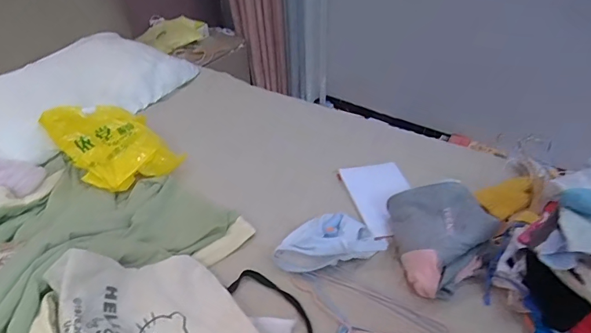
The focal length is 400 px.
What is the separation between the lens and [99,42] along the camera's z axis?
3.866 ft

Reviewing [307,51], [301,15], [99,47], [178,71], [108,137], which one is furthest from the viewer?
[307,51]

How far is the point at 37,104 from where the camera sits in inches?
44.96

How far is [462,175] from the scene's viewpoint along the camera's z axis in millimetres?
1388

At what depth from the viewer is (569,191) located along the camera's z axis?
576mm

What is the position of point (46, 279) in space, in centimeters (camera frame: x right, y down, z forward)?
(-37.1, 16.9, 59.4)

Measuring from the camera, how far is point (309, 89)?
2.190 m

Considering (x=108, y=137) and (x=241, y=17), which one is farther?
(x=241, y=17)

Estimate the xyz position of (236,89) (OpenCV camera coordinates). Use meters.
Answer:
(-0.212, -0.277, 1.437)

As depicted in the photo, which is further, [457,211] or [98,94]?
[98,94]

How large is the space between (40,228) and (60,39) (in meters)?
0.912

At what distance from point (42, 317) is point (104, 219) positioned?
21.1cm

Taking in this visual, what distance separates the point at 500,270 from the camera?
707 mm

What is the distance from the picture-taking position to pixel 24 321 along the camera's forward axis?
56.1cm

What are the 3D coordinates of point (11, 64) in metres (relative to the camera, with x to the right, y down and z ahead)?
(-0.930, -0.335, 1.308)

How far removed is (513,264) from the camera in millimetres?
710

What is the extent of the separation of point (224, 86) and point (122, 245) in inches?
34.28

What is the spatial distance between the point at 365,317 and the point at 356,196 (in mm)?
329

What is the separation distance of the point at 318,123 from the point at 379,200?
47.3cm

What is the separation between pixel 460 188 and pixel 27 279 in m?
0.754

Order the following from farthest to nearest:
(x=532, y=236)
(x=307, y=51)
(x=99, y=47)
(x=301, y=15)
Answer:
(x=307, y=51) > (x=301, y=15) > (x=99, y=47) > (x=532, y=236)

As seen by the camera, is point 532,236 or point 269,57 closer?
point 532,236

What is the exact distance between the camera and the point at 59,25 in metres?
1.366
